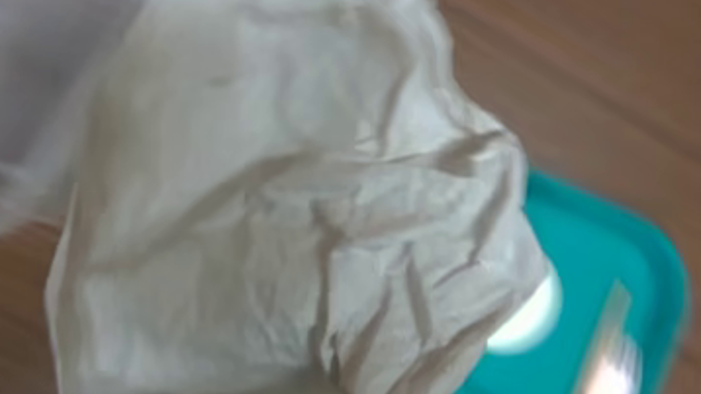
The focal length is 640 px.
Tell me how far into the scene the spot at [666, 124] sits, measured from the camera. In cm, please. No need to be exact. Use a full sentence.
The picture puts the spot at [666, 124] at a depth of 41 centimeters.
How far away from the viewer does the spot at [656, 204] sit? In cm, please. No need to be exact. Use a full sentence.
The range from the camera to the spot at [656, 204] is 40 centimeters.
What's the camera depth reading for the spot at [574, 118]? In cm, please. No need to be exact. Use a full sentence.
In camera coordinates, the spot at [574, 118] has a depth of 40 centimeters.
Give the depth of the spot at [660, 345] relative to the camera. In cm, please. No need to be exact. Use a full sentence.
The z-distance from the camera to the spot at [660, 345] is 39 centimeters.
